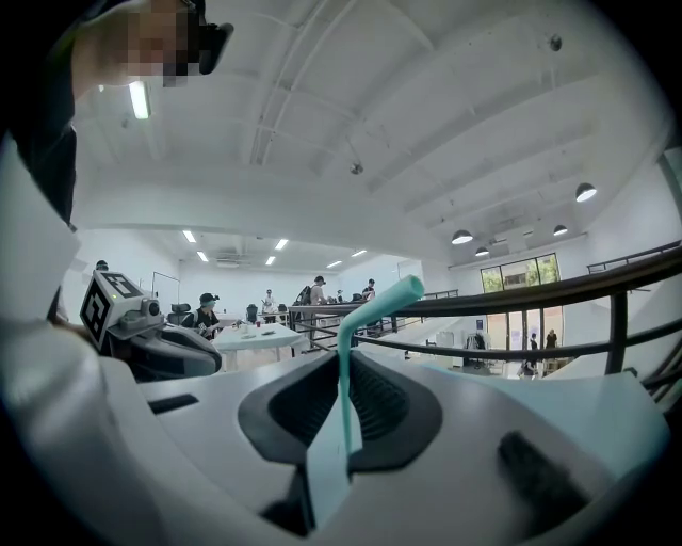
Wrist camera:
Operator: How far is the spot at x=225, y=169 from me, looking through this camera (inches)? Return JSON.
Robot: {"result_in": 87}
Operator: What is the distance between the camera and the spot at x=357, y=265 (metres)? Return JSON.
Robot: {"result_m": 5.81}
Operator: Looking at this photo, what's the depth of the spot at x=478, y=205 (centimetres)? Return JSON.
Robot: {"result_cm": 402}
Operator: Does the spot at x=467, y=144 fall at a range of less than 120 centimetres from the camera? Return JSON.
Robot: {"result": false}
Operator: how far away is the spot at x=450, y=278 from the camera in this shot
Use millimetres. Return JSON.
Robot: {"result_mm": 6033}
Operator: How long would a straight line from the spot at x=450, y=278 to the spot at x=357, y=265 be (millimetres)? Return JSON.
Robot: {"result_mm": 4046}
